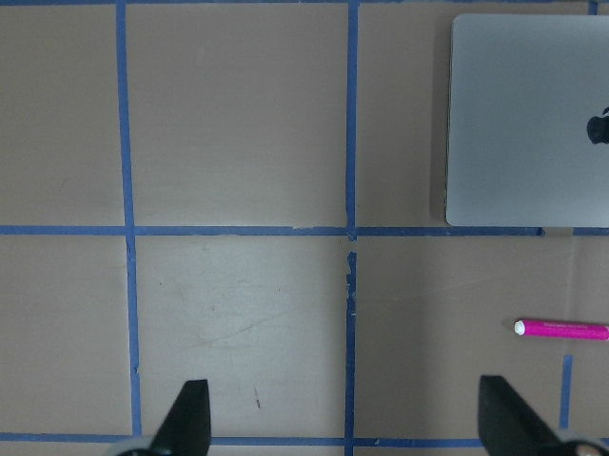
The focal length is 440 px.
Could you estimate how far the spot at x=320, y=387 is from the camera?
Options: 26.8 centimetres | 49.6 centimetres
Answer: 49.6 centimetres
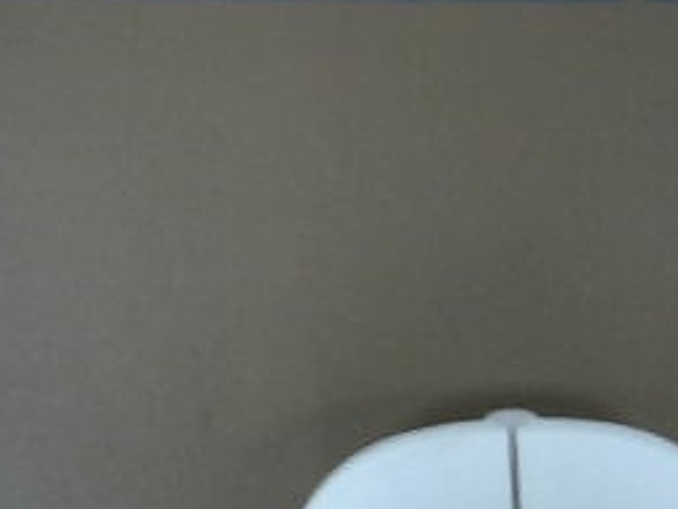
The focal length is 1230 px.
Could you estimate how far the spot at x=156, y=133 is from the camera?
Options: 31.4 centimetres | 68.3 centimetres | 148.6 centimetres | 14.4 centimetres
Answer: 14.4 centimetres
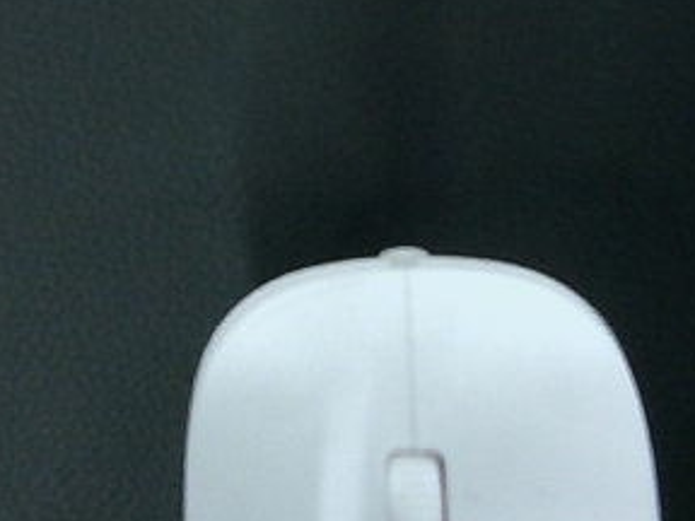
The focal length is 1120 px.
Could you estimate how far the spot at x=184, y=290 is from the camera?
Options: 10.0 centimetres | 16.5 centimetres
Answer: 16.5 centimetres
